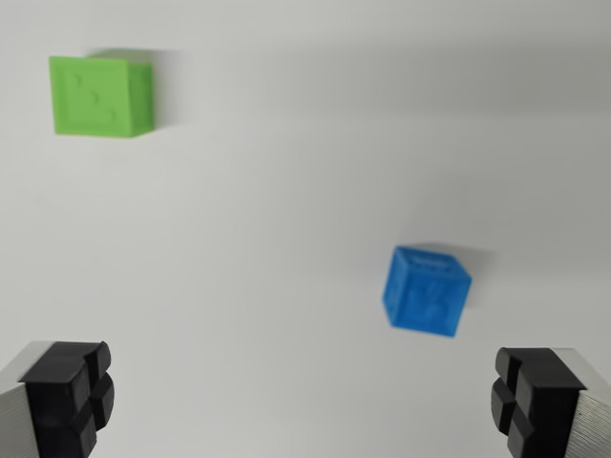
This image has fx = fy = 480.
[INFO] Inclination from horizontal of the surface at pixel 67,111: 2°
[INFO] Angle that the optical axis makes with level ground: 74°
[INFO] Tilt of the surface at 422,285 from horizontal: 3°
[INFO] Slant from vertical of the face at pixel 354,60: 90°
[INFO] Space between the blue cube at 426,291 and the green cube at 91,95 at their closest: 223 millimetres
